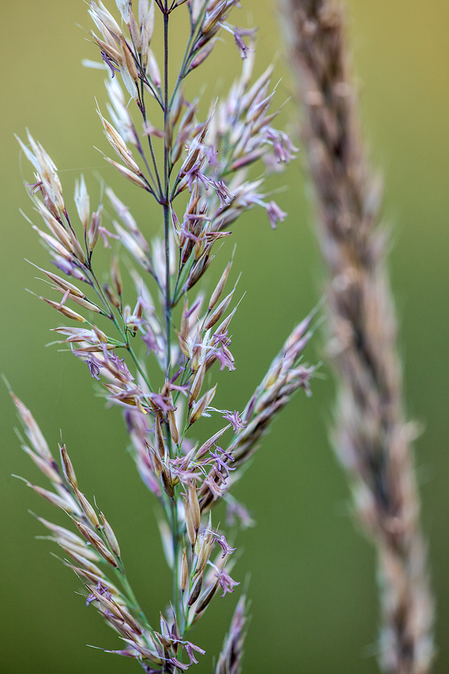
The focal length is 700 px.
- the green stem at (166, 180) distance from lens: 6.5 centimetres
